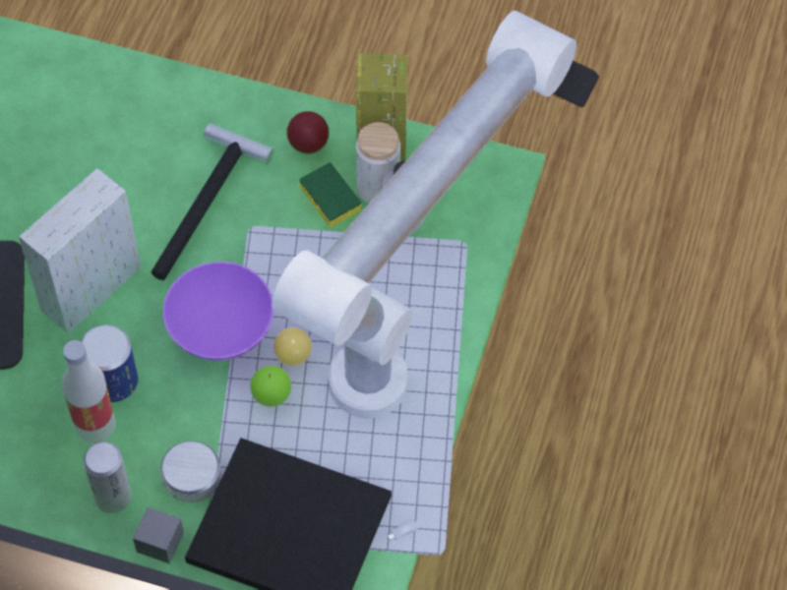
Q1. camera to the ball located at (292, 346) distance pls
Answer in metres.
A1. 3.02

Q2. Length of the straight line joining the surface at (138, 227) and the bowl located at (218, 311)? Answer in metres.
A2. 0.20

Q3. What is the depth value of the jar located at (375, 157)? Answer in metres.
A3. 3.09

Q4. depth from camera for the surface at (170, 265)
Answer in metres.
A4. 3.13

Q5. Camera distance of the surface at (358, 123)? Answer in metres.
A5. 3.14

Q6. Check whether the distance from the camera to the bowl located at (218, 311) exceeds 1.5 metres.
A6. yes

